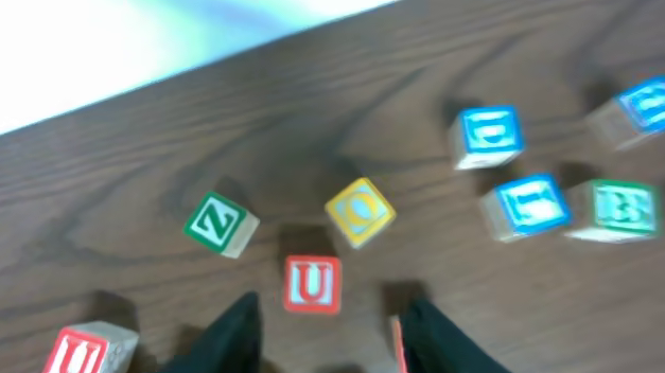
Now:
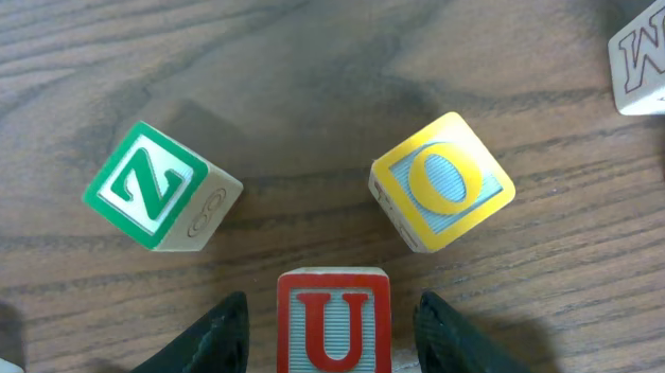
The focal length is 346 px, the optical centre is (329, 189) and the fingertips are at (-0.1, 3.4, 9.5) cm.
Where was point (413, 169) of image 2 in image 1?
[345, 205]
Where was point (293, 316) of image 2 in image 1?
[293, 275]
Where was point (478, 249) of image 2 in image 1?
[383, 244]
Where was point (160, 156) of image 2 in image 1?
[221, 206]
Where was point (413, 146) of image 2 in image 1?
[344, 194]
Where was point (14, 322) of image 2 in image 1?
[131, 307]
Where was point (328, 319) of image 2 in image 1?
[309, 276]
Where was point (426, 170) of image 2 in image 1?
[352, 205]
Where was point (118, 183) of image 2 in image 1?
[200, 222]
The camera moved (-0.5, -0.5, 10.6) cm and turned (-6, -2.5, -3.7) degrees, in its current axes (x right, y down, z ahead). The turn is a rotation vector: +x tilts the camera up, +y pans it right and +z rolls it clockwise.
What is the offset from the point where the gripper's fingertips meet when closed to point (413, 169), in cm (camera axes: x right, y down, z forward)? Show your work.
Same point in image 1: (345, 205)
Lens distortion: small
Corrected for the turn = (345, 205) rotated by (6, 2.5, 3.7) degrees = (360, 170)
Parallax in x = 360 - 413 = -53 px
Pixels from centre = 360 - 329 = 31 px
Depth = (focal length * move right - pixels from centre * move ahead) / parallax = (346 * (-0.5) - 31 * 10.6) / (-53) = (-173 - 328.6) / (-53) = -501.6 / (-53) = 9.5 cm
Right of the camera = (x - centre x) * depth / focal length = (413 - 329) * 9.5 / 346 = 2.3 cm
Down from the camera = (y - centre y) * depth / focal length = (169 - 189) * 9.5 / 346 = -0.5 cm
Offset = (right, down, depth) - fingertips = (2.3, -0.5, 9.5) - (-0.1, 3.4, 9.5) = (2.4, -3.9, 0.0) cm
Between the fingers? no
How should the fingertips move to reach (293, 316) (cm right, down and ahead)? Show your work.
Same point in image 1: (293, 275)
Lens distortion: small
Corrected for the turn = (293, 275) rotated by (6, 2.5, 3.7) degrees = (305, 235)
Parallax in y = 235 - 316 = -81 px
Pixels from centre = 235 - 189 = 46 px
Depth = (focal length * move down - pixels from centre * move ahead) / parallax = (346 * (-0.5) - 46 * 10.6) / (-81) = (-173 - 487.6) / (-81) = -660.6 / (-81) = 8.2 cm
Right of the camera = (x - centre x) * depth / focal length = (293 - 329) * 8.2 / 346 = -0.9 cm
Down from the camera = (y - centre y) * depth / focal length = (316 - 189) * 8.2 / 346 = 3.0 cm
Offset = (right, down, depth) - fingertips = (-0.9, 3.0, 8.2) - (-0.1, 3.4, 9.5) = (-0.8, -0.4, -1.3) cm
Between the fingers? yes
